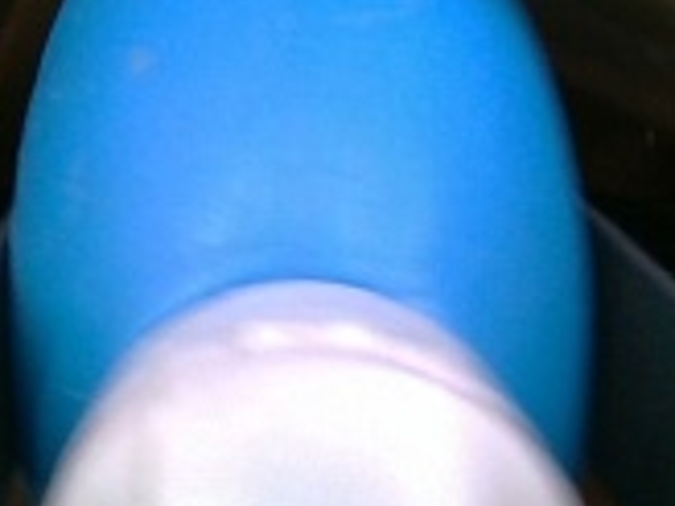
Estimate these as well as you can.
Depth estimate for the bottle at (x=298, y=207), please. Report lengths in centimeters.
=> 8 centimeters
Depth estimate for the spot at pixel (x=479, y=141), please. Report lengths in centimeters.
=> 9 centimeters
Depth estimate for the spot at pixel (x=67, y=314), please. Report lengths in centimeters.
=> 8 centimeters
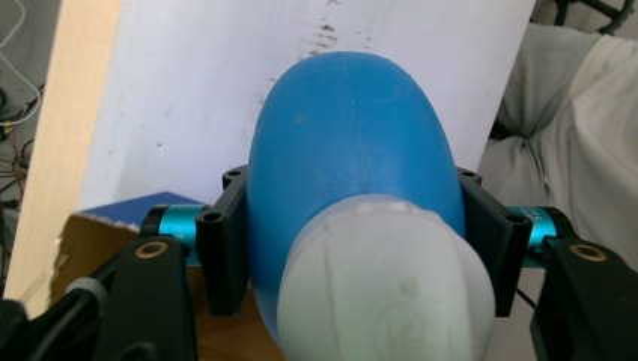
Depth estimate for the spot at pixel (x=134, y=89), please. Report lengths in centimeters.
=> 43 centimeters
Depth estimate for the white cap at (x=387, y=286), please. Report lengths in centimeters.
=> 5 centimeters
Depth estimate for the bottle at (x=354, y=151), please. Report lengths in centimeters.
=> 8 centimeters
